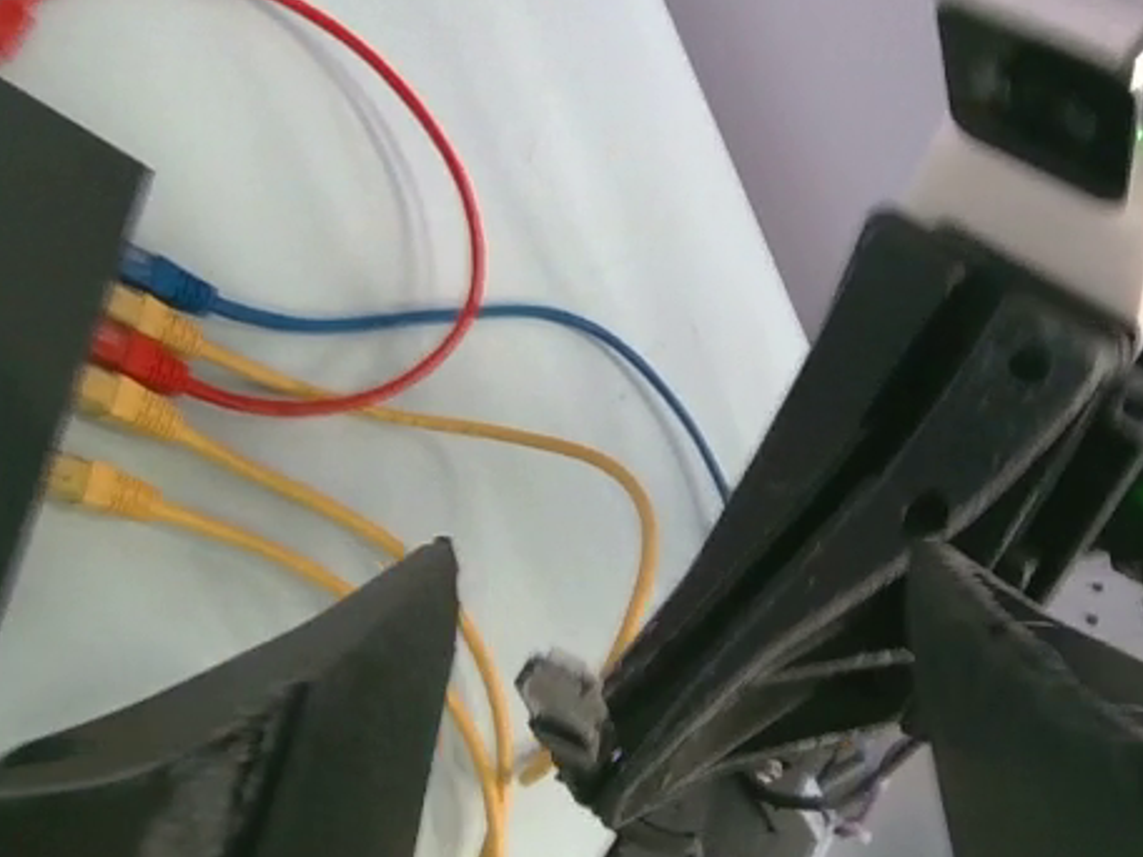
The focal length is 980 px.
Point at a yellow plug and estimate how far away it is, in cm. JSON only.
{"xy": [136, 309], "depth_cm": 29.8}
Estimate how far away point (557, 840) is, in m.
0.411
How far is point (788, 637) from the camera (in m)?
0.184
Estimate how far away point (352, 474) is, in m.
0.371
